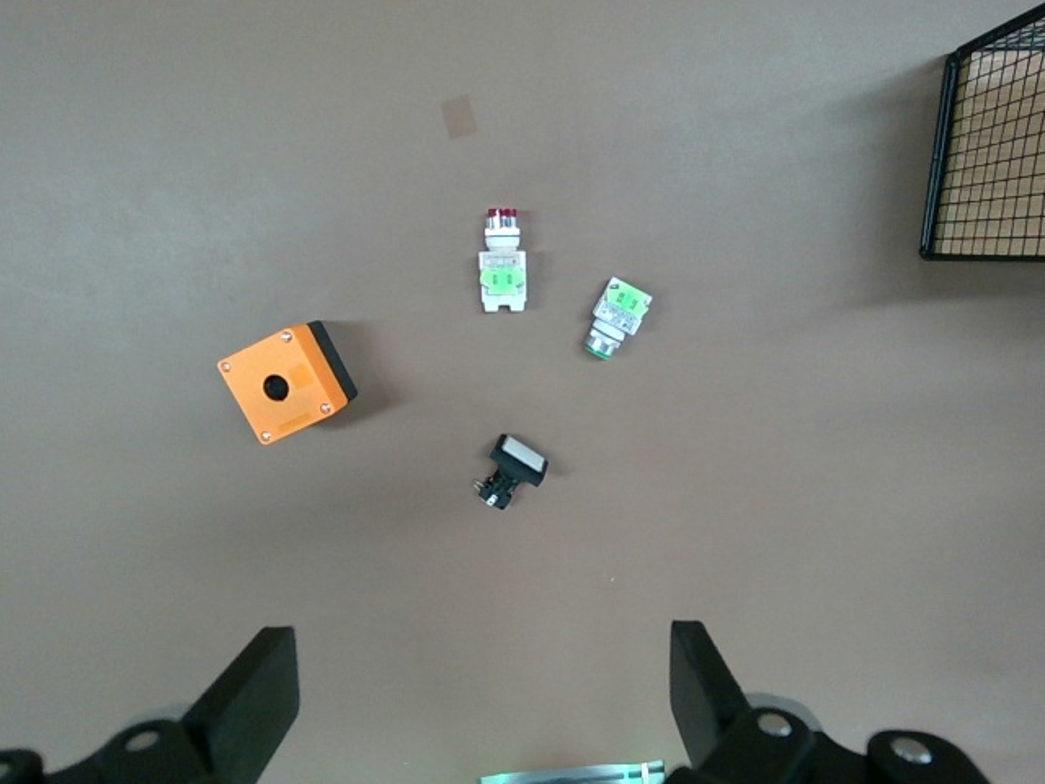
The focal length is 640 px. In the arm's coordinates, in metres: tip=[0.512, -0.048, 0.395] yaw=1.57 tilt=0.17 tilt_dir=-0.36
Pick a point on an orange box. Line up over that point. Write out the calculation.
Orange box: at (288, 383)
Spot straight below the gripper: (542, 358)
Gap right in the image ≈ -0.201 m
Gap up in the image ≈ -0.006 m
Image right, in the arm's axes = (cos(yaw), sin(yaw)) = (cos(1.57), sin(1.57)) = (0.001, 1.000)
Image up, in the arm's axes = (-sin(yaw), cos(yaw)) = (-1.000, 0.001)
Move = gap right * image right + gap up * image up = -0.201 * (0.001, 1.000) + (-0.006) * (-1.000, 0.001) = (0.006, -0.201) m
Goal = tip + move = (0.512, -0.048) + (0.006, -0.201) = (0.518, -0.249) m
Length of the move = sqrt(0.006^2 + (-0.201)^2) = 0.201 m
Lined up already (within 0.02 m)? 0.201 >= 0.02, so no
